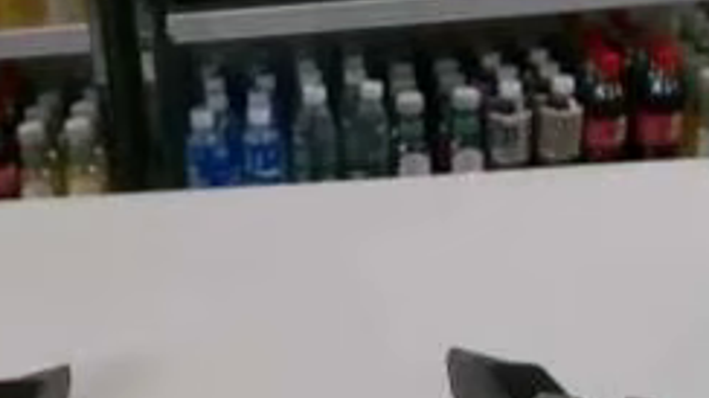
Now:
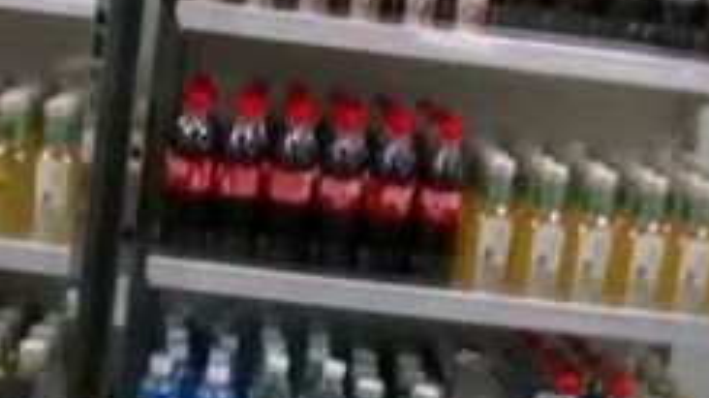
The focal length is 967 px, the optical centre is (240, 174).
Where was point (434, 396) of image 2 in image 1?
[475, 96]
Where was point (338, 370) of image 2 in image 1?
[376, 89]
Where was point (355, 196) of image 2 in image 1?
out of view
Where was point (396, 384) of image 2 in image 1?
[436, 92]
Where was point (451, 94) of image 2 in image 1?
out of view
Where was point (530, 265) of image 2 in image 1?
out of view
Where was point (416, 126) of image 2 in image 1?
out of view
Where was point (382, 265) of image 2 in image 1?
out of view
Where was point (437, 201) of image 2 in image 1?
out of view
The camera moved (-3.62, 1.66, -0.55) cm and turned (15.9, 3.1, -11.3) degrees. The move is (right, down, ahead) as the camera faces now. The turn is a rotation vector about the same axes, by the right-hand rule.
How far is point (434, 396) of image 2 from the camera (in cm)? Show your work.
In image 1: (475, 96)
Lens distortion: small
With the camera's turn undone = (475, 96) rotated by (-15.9, -3.1, 11.3) degrees = (409, 408)
Disparity in x = 409 - 434 = -25 px
Pixels from centre = 409 - 240 = 169 px
Depth = (focal length * move right - pixels from centre * move ahead) / disparity = (967 * (-3.62) - 169 * (-0.55)) / (-25) = (-3500.54 - (-92.95)) / (-25) = -3407.59 / (-25) = 136.3 cm
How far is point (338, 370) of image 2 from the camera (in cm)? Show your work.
In image 1: (376, 89)
Lens distortion: small
With the camera's turn undone = (376, 89) rotated by (-15.9, -3.1, 11.3) degrees = (312, 382)
Disparity in x = 312 - 338 = -26 px
Pixels from centre = 312 - 240 = 72 px
Depth = (focal length * move right - pixels from centre * move ahead) / disparity = (967 * (-3.62) - 72 * (-0.55)) / (-26) = (-3500.54 - (-39.6)) / (-26) = -3460.94 / (-26) = 133.1 cm
